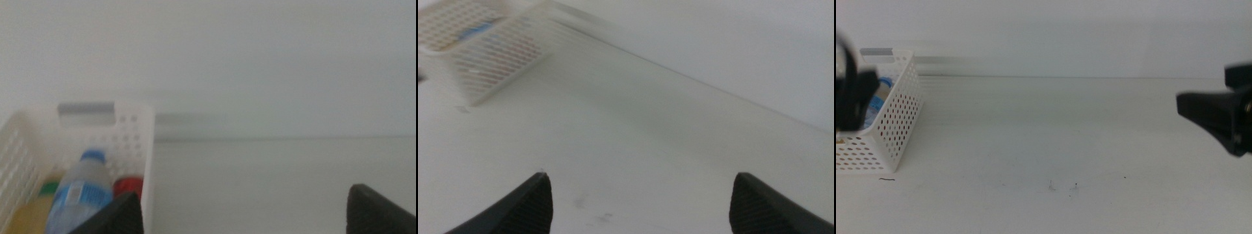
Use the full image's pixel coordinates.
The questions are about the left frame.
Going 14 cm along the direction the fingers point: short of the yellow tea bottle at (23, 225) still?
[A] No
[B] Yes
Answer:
B
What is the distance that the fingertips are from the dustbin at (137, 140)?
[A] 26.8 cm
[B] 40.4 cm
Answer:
B
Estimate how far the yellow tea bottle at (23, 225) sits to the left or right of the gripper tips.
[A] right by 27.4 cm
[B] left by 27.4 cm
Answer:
B
